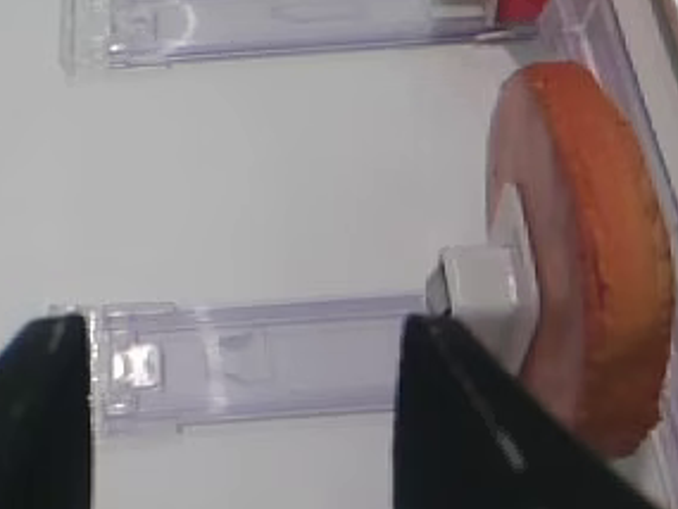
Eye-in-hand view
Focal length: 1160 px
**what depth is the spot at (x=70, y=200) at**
37.4 centimetres

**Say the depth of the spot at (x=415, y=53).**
39.8 centimetres

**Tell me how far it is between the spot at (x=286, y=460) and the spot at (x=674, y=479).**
10.1 centimetres

